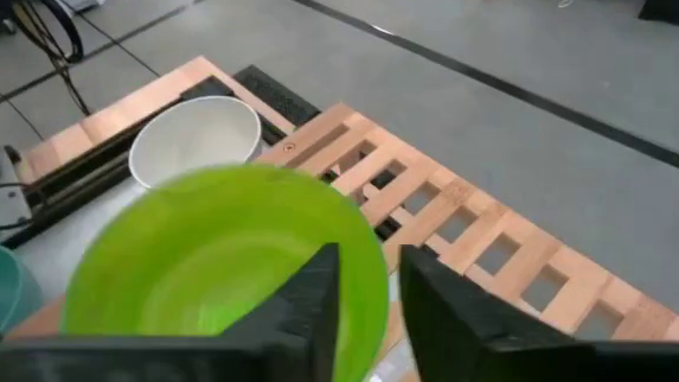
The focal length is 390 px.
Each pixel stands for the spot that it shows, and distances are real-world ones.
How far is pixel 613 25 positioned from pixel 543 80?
0.619 metres

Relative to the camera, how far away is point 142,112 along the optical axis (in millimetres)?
577

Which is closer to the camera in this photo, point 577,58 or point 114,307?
point 114,307

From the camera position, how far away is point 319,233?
18.3 cm

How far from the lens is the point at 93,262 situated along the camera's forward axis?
17.2 centimetres

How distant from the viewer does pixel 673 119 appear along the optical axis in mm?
1563

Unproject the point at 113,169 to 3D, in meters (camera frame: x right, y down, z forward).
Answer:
(-0.306, -0.030, 0.511)

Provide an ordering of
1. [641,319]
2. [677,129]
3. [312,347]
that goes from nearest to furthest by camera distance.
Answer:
[312,347] → [641,319] → [677,129]

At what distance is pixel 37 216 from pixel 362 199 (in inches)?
17.84

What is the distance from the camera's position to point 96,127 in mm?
562

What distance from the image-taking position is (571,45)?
188.9cm

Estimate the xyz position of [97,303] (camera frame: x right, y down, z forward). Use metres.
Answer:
(-0.111, 0.051, 0.172)

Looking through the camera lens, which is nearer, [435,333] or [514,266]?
[435,333]

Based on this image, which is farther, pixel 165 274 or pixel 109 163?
pixel 109 163

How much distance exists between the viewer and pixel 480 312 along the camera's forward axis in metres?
0.066

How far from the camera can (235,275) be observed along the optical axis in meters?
0.192

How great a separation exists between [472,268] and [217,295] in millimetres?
134

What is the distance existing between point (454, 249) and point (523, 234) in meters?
0.039

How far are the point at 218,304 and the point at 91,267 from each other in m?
0.060

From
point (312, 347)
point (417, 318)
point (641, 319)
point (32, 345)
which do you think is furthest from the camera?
point (641, 319)

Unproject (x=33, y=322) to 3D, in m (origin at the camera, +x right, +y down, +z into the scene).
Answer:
(-0.168, 0.072, 0.206)

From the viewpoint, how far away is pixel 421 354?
3.37 inches

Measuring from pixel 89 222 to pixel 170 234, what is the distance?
366 millimetres
